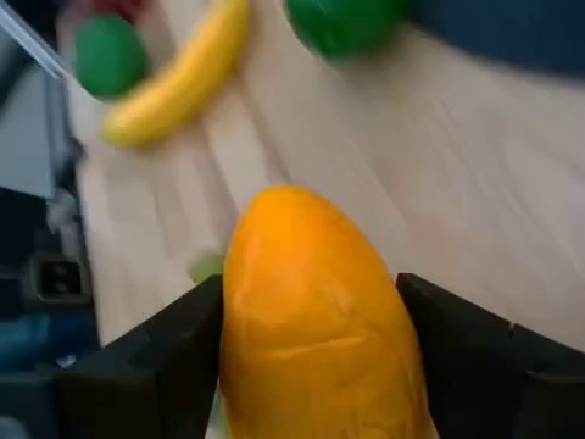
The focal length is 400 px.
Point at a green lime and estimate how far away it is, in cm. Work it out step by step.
Location: (112, 59)
Edge pixels: (75, 71), (139, 39)
Span in pixels = √((139 − 75)² + (71 − 39)²) = 72 px
Actual span ≈ 6.6 cm
Distance = focal length × actual span / span in pixels = 400 × 6.6 / 72 = 36.7 cm
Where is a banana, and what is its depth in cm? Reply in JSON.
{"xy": [163, 103], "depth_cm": 30.3}
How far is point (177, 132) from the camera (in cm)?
33.4
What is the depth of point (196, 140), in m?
0.316
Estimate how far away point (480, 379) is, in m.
0.068
